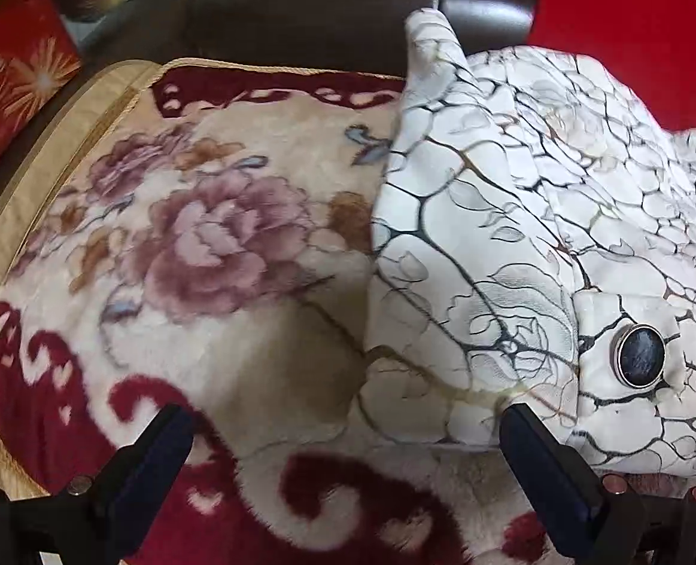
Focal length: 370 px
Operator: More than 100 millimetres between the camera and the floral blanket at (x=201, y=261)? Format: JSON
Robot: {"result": true}
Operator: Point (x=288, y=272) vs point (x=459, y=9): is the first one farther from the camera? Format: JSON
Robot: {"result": false}
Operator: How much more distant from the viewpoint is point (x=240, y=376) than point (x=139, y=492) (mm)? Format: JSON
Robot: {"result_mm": 104}
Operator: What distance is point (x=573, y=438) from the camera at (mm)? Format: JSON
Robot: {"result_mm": 104}
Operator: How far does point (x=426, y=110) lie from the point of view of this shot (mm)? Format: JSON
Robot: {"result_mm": 165}
